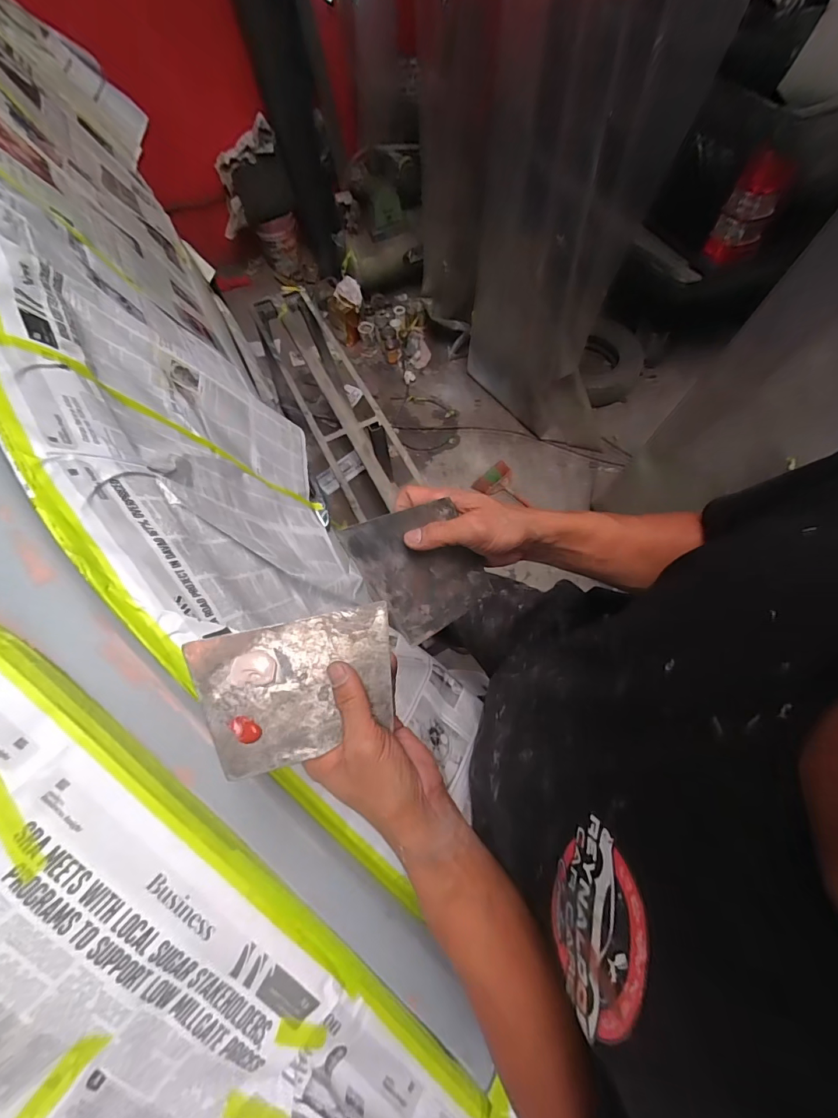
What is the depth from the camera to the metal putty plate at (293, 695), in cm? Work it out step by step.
Opposite edges: (199, 705), (392, 662)
Real size across the line of sight: about 14.1 cm
Size in pixels = sqrt((392 - 199)^2 + (705 - 662)^2) = 198 px
Focal length: about 430 px
Depth = focal length * real size / size in pixels = 430 * 14.1 / 198 = 30.6 cm
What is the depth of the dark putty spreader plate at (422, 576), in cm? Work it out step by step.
Opposite edges: (375, 517), (440, 631)
Real size across the line of sight: about 12.0 cm
Size in pixels = sqrt((440 - 375)^2 + (631 - 517)^2) = 131 px
Depth = focal length * real size / size in pixels = 430 * 12.0 / 131 = 39.4 cm
